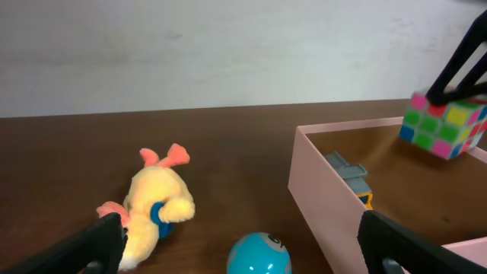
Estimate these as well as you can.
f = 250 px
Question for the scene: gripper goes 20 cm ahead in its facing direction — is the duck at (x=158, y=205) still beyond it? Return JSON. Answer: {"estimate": false}
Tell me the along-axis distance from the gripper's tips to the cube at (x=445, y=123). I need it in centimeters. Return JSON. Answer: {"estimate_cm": 15.7}
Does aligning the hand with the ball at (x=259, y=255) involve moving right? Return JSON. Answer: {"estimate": true}
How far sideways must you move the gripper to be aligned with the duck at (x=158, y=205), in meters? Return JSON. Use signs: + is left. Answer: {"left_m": 0.092}
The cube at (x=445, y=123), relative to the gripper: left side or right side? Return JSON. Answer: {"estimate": "right"}
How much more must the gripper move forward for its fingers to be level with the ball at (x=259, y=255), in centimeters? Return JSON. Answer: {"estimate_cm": 7.2}
